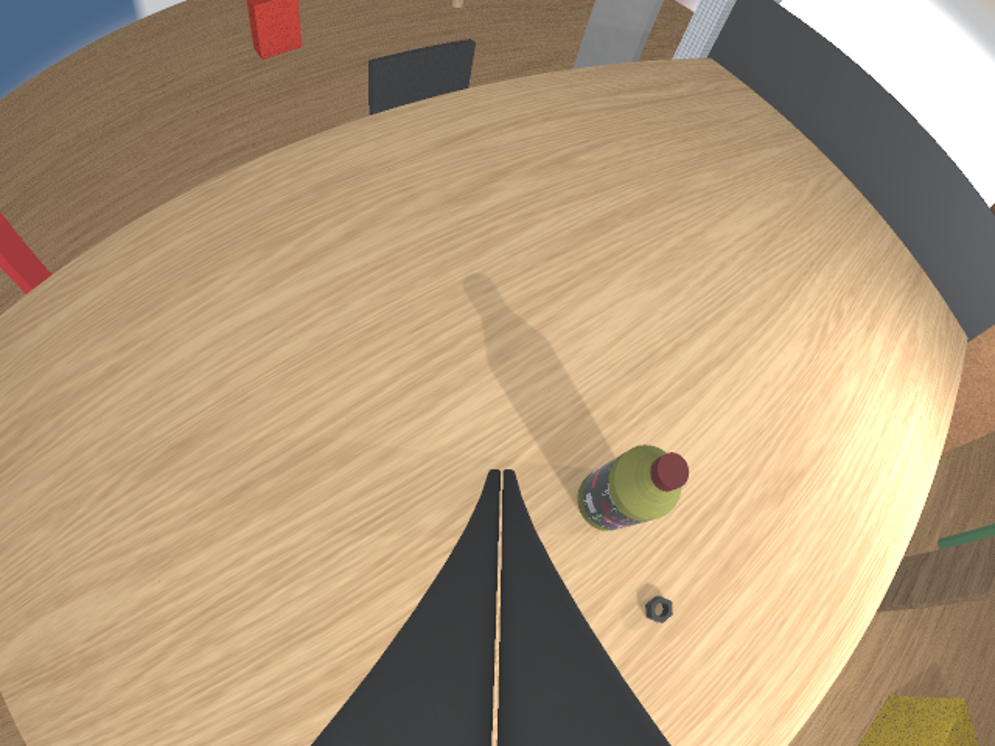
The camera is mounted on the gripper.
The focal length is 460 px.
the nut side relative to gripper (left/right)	Right
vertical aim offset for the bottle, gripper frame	10.3cm down
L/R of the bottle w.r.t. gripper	Right
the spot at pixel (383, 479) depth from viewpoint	44.4cm
